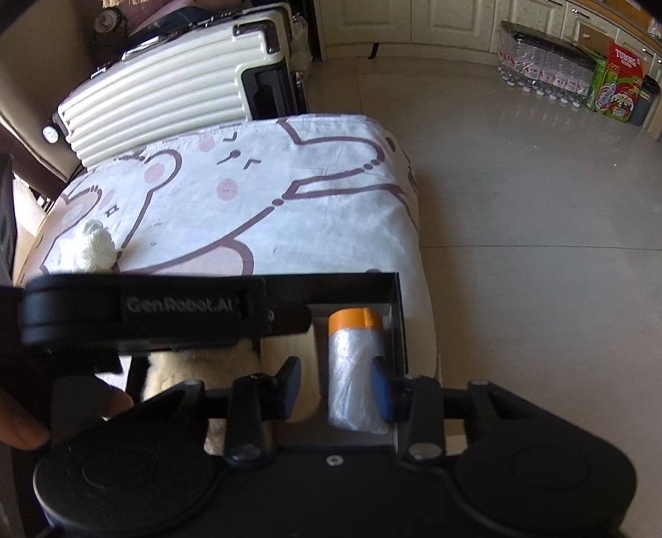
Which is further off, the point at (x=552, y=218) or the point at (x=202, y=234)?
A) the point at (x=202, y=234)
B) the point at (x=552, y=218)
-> B)
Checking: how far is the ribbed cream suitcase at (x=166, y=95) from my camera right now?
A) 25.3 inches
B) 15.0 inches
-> B)
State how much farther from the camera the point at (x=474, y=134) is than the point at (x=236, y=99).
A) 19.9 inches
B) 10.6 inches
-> B)
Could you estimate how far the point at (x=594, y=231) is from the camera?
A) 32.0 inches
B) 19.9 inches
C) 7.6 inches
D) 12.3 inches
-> B)
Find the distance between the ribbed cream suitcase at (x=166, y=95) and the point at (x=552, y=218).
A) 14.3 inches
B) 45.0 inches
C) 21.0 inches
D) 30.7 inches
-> D)
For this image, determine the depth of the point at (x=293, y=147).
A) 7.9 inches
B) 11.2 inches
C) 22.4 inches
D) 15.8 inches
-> D)
